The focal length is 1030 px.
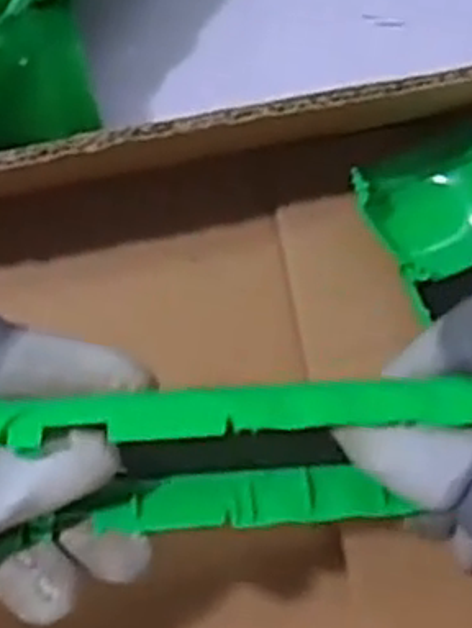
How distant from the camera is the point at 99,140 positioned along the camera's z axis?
0.969 feet

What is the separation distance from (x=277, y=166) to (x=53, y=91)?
91mm

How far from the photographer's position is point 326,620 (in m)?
0.37

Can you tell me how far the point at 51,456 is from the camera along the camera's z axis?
0.23 m

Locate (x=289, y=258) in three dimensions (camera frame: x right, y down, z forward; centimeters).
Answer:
(1.9, -2.0, 36.9)

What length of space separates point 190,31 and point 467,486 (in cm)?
17.3

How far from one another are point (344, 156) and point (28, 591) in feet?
0.61

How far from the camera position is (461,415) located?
23.3 centimetres

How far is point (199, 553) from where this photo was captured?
37.1 cm

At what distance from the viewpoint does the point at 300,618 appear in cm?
37.1

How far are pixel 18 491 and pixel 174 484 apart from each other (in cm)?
4.3

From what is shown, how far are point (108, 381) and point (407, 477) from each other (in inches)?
2.86

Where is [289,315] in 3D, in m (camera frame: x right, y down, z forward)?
(0.019, 0.000, 0.368)

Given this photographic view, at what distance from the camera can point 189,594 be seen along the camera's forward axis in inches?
14.62

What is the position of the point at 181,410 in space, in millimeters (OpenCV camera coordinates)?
(-12, 21, 231)

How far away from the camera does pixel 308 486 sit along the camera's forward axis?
262 mm

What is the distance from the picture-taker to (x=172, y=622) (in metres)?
0.37
